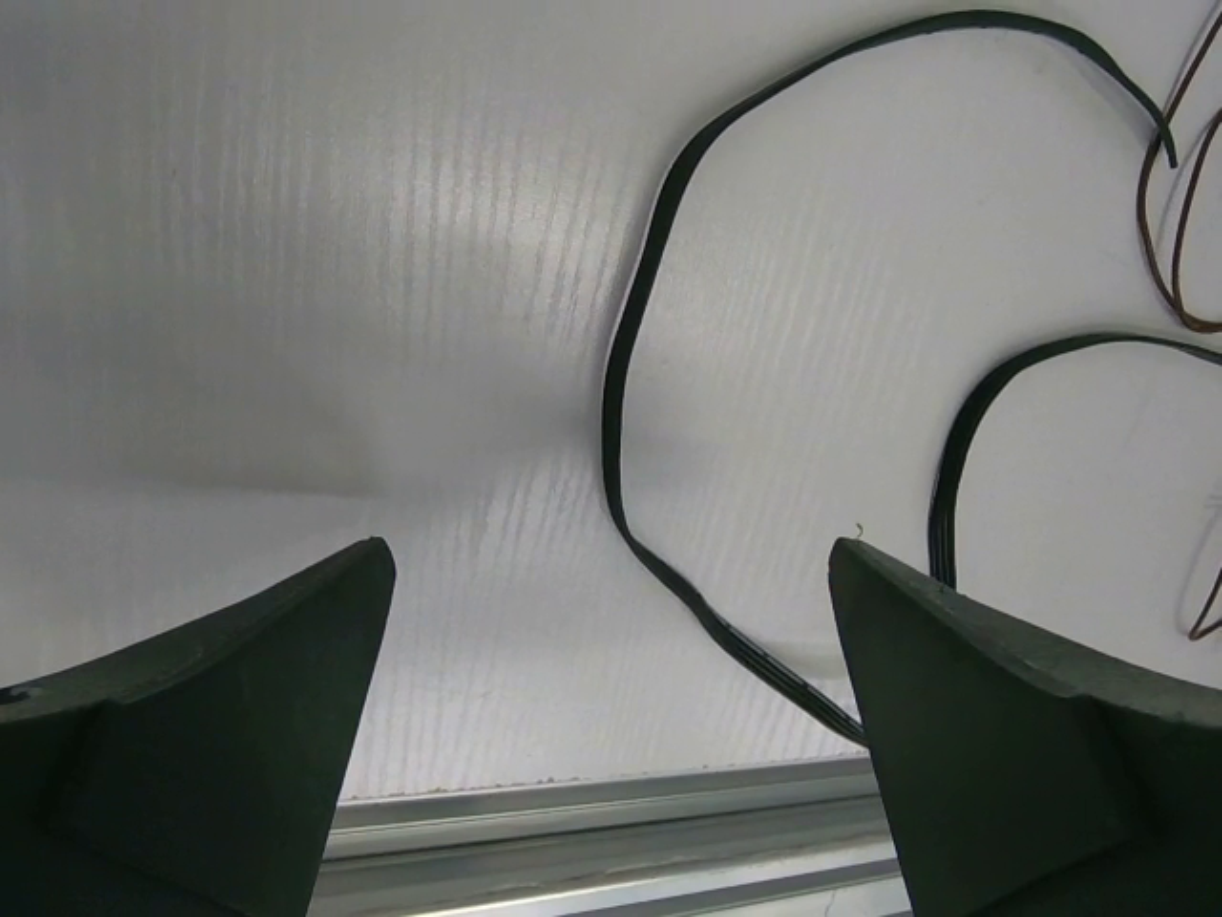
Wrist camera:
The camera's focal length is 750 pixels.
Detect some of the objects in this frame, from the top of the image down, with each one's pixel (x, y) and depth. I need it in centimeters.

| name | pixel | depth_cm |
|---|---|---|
| brown wire | [1171, 291] | 22.5 |
| black flat cable | [942, 512] | 22.3 |
| silver metal rail | [795, 839] | 25.8 |

